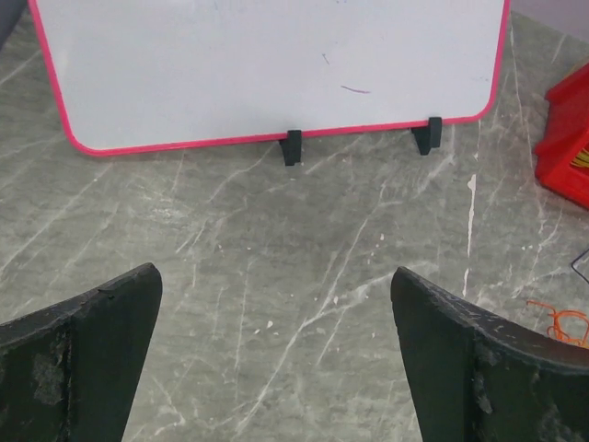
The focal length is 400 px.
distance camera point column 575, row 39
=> 57.1 cm.
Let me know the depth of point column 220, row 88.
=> 35.5 cm.
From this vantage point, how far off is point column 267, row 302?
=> 36.3 cm.
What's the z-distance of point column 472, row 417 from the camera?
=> 8.2 cm.
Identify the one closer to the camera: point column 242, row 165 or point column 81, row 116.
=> Point column 81, row 116.
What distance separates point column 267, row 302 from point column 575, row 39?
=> 58.3 cm.
